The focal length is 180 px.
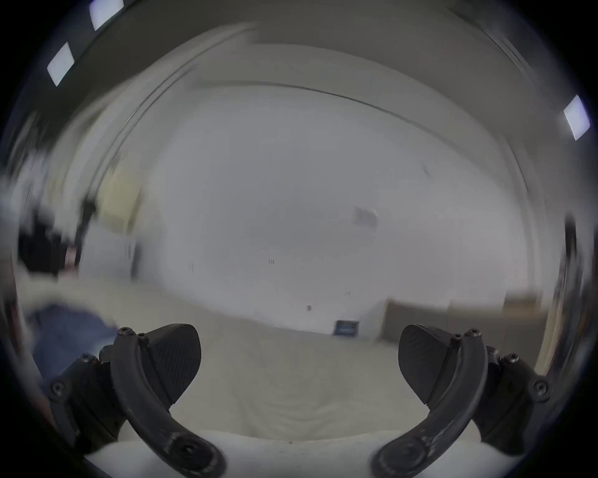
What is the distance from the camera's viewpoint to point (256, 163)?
1.477 m

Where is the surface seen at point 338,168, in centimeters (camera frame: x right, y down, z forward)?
(34.7, -62.0, 145.6)

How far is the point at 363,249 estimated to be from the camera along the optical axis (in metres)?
1.318

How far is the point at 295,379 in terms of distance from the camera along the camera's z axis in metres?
0.479

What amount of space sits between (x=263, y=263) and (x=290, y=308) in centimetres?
39.4

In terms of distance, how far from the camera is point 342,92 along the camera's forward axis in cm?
151.7

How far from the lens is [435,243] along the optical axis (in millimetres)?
1313

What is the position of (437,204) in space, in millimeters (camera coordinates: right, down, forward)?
(1372, -341, 1385)

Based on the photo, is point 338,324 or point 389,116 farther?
point 389,116

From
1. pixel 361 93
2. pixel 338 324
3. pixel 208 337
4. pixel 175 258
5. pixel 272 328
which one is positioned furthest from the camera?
pixel 361 93

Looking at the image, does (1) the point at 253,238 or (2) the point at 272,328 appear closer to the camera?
(2) the point at 272,328

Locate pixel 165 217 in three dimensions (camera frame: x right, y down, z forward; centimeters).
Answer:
(-130.0, -21.4, 140.6)

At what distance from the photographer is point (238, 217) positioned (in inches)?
54.56

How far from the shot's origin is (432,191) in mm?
1413

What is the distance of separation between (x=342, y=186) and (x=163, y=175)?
6.192 feet

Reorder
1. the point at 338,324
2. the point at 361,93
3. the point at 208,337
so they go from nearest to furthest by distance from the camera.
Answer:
1. the point at 208,337
2. the point at 338,324
3. the point at 361,93

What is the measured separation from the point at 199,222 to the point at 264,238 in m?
0.614

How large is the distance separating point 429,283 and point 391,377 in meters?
1.153

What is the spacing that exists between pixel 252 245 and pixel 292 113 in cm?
142.9

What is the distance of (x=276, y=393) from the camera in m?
0.389

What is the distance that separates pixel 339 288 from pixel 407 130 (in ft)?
6.326

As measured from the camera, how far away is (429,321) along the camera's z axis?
28.35 inches
